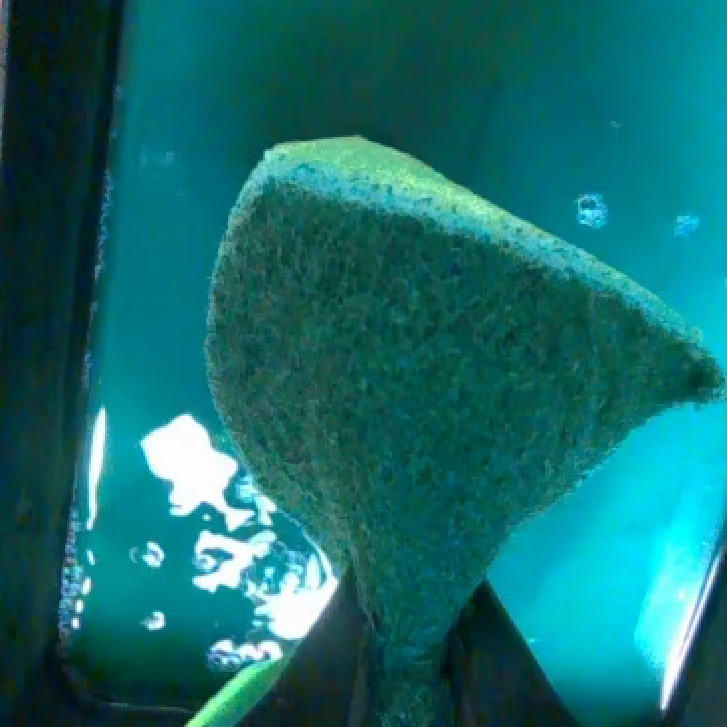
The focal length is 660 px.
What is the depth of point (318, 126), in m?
0.145
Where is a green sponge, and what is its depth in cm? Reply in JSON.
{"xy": [441, 360], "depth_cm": 7.4}
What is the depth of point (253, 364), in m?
0.085
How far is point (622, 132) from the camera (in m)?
0.154
